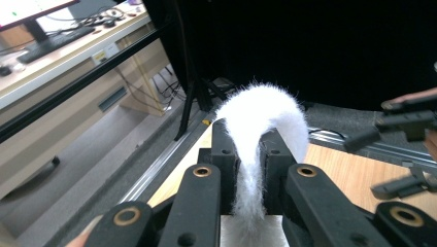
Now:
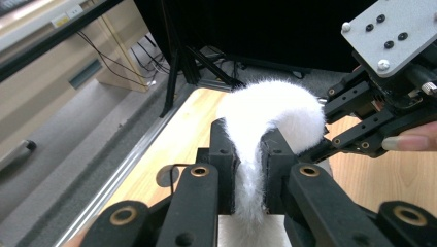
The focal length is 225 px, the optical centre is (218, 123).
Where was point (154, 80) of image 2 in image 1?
[169, 106]
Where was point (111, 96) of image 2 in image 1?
[130, 118]
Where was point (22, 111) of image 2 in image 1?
[57, 130]
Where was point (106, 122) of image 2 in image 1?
[125, 143]
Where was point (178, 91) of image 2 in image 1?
[192, 117]
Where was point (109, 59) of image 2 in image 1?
[134, 86]
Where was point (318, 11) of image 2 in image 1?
[319, 55]
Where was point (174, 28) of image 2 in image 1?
[193, 63]
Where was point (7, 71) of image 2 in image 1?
[60, 99]
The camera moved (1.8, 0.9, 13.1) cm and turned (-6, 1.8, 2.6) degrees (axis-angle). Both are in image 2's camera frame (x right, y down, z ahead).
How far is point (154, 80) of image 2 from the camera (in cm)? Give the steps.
In image 1: (169, 106)
Lens distortion: small
Corrected for the turn = (169, 106) rotated by (6, -1.8, -2.6) degrees = (160, 84)
Shift in x = 160 - 154 = 6 px, too small to triangulate
Depth by eye: about 173.6 cm
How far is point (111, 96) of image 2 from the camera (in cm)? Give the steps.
In image 1: (130, 118)
Lens distortion: small
Corrected for the turn = (130, 118) rotated by (6, -1.8, -2.6) degrees = (120, 98)
Shift in x = 120 - 111 = 9 px, too small to triangulate
Depth by eye: about 173.4 cm
